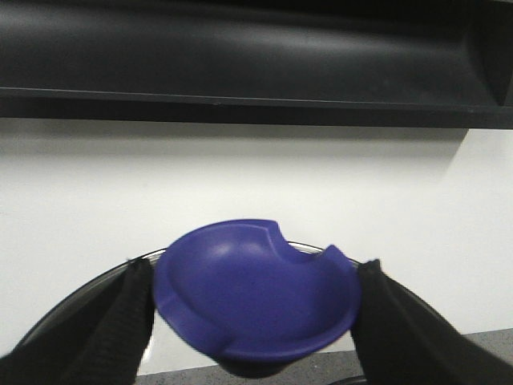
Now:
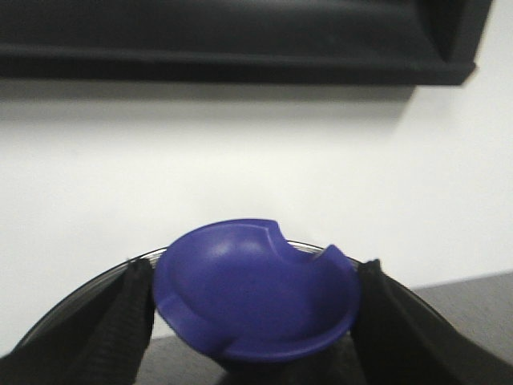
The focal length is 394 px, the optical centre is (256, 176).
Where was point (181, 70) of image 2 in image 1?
[247, 113]
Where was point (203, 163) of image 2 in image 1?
[257, 197]
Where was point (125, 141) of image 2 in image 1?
[188, 175]
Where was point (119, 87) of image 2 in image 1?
[186, 126]
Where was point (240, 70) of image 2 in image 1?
[301, 112]
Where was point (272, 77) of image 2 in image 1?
[329, 119]
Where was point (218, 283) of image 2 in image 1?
moved
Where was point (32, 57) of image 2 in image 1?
[120, 101]
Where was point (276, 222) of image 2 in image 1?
moved
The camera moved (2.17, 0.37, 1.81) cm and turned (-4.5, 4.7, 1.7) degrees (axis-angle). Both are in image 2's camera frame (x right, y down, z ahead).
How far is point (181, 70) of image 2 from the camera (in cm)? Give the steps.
In image 1: (247, 113)
Lens distortion: small
With the camera's turn undone = (247, 113) rotated by (4.5, -4.7, -1.7) degrees = (212, 81)
Shift in x = 212 - 181 = 31 px
Pixels from centre = 212 - 256 = -44 px
Depth = (focal length * move right - pixels from centre * move ahead) / shift = (394 * 2.17 - (-44) * 1.81) / 31 = (854.98 - (-79.64)) / 31 = 934.62 / 31 = 30.1 cm
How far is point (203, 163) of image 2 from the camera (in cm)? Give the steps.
In image 1: (257, 197)
Lens distortion: small
With the camera's turn undone = (257, 197) rotated by (4.5, -4.7, -1.7) degrees = (225, 166)
Shift in x = 225 - 203 = 22 px
Pixels from centre = 225 - 256 = -31 px
Depth = (focal length * move right - pixels from centre * move ahead) / shift = (394 * 2.17 - (-31) * 1.81) / 22 = (854.98 - (-56.11)) / 22 = 911.09 / 22 = 41.4 cm
